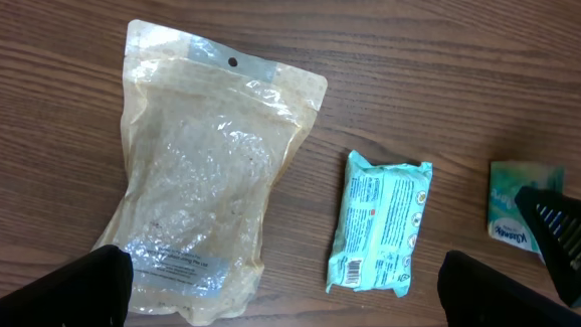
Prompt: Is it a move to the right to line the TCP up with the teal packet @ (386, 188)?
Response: Yes.

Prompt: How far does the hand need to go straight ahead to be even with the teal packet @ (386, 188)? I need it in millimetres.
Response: 162 millimeters.

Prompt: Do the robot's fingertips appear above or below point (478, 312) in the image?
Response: Above.

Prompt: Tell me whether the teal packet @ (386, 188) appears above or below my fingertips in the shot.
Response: Above.

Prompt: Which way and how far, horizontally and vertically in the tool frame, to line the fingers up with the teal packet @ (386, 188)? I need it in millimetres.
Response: Right 89 millimeters, down 78 millimeters.

